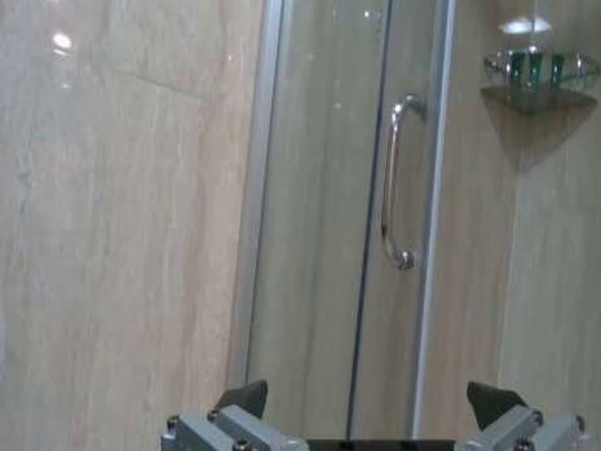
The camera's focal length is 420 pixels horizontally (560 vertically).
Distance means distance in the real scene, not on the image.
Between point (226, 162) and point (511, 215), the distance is 87.9cm.
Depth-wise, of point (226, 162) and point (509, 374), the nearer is point (226, 162).
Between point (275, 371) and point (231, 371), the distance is 9.0cm.
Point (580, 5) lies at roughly 112.3cm from the camera.
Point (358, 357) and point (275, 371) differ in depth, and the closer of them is point (358, 357).
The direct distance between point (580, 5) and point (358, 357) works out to 112.1cm.
